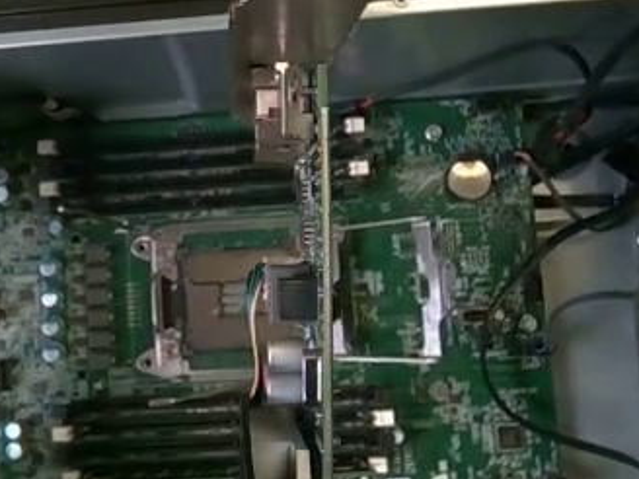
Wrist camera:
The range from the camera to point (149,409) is 36.2 cm.
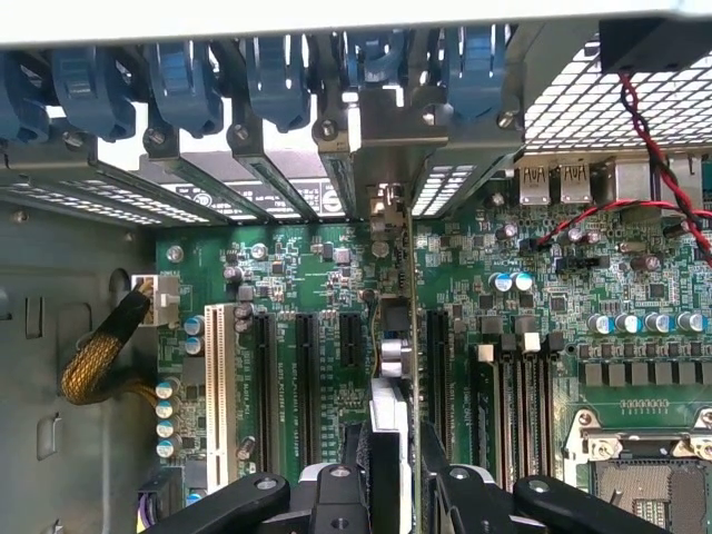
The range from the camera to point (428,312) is 20.5 cm.
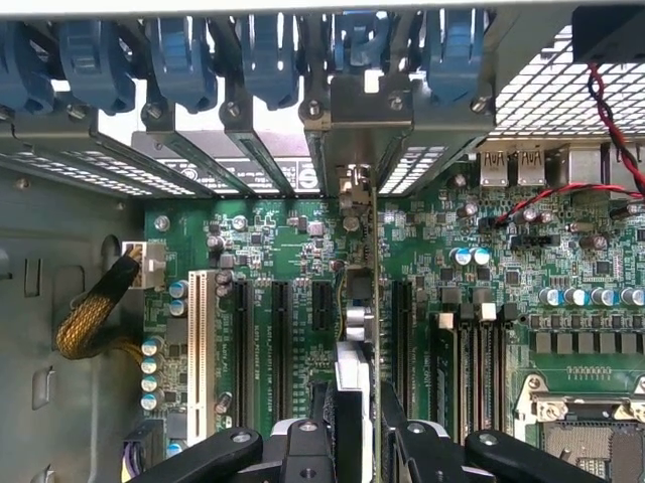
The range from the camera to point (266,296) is 20.9 cm.
